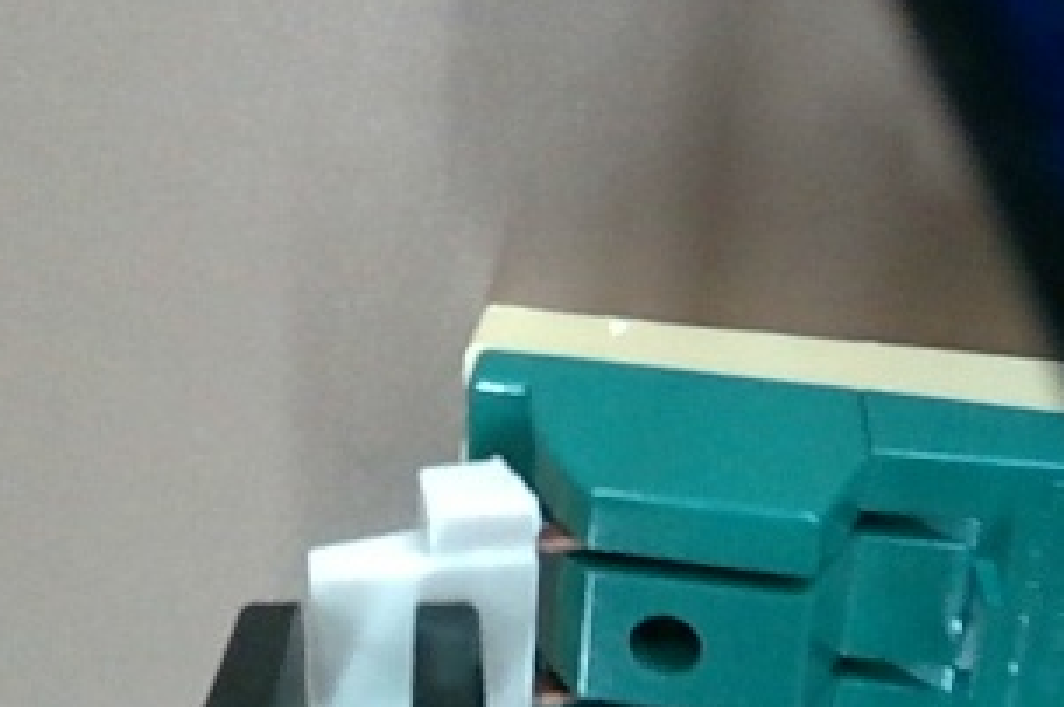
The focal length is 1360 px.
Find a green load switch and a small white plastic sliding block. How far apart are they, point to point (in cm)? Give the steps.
Green load switch: pixel (813, 537), depth ~ 15.2 cm
Small white plastic sliding block: pixel (474, 551), depth ~ 16.2 cm
Difference in the image plane ~ 3.8 cm
Depth difference = 16.2 - 15.2 = 1.0 cm
Total distance = sqrt(difference in the image plane**2 + depth difference**2) = sqrt(3.8**2 + 1.0**2) = 3.9 cm
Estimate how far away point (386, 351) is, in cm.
20.3
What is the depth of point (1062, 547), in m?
0.162
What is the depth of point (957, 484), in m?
0.162
